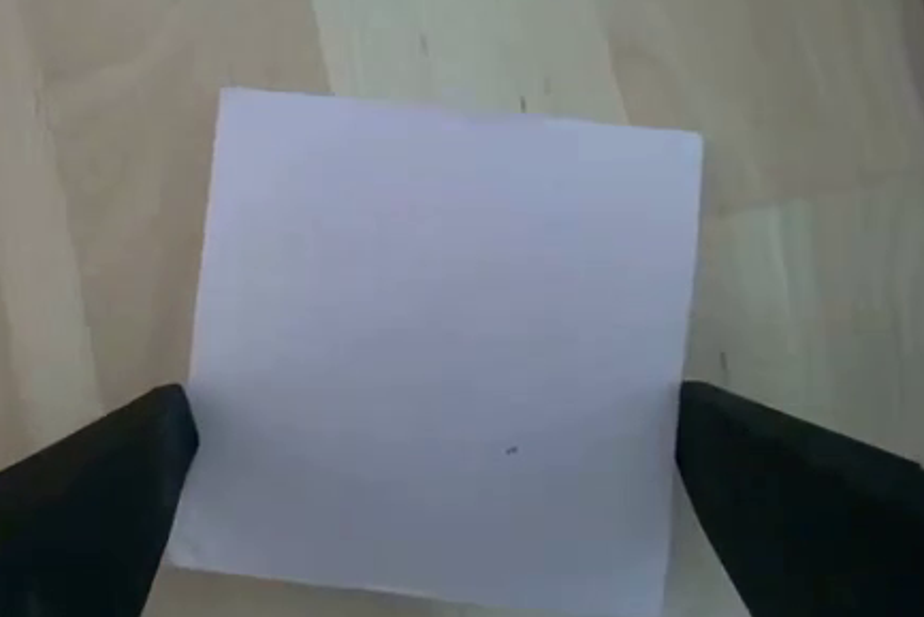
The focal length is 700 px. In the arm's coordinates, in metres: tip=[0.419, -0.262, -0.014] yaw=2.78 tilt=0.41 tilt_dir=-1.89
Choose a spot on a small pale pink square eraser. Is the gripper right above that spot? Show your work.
Small pale pink square eraser: at (451, 353)
Spot straight below the gripper: (437, 428)
Error right in the image ≈ 0.002 m
Error up in the image ≈ 0.012 m
Image right, in the arm's axes = (cos(yaw), sin(yaw)) = (cos(2.78), sin(2.78)) = (-0.935, 0.354)
Image up, in the arm's axes = (-sin(yaw), cos(yaw)) = (-0.354, -0.935)
Move = error right * image right + error up * image up = 0.002 * (-0.935, 0.354) + 0.012 * (-0.354, -0.935) = (-0.006, -0.011) m
New position = tip + move = (0.419, -0.262) + (-0.006, -0.011) = (0.413, -0.273) m
Distance to move = sqrt((-0.006)^2 + (-0.011)^2) = 0.013 m
Lined up (within 0.02 m)? 0.013 < 0.02, so yes
